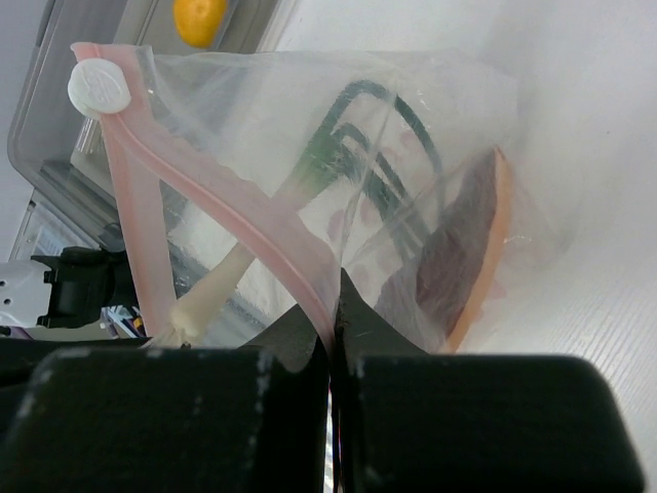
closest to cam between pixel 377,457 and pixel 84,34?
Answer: pixel 377,457
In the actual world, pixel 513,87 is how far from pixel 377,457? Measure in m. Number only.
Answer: 0.43
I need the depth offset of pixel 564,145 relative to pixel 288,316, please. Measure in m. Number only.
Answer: 0.25
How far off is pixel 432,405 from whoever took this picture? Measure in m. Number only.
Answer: 0.03
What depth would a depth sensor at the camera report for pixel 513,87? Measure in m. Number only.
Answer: 0.38
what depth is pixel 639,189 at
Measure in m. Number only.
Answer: 0.34
